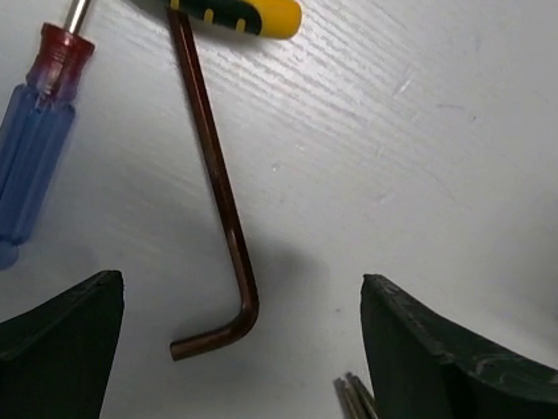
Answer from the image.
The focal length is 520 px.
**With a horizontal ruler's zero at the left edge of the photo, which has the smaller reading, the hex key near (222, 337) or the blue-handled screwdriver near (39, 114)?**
The blue-handled screwdriver

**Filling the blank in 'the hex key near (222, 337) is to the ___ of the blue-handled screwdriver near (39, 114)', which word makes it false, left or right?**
Left

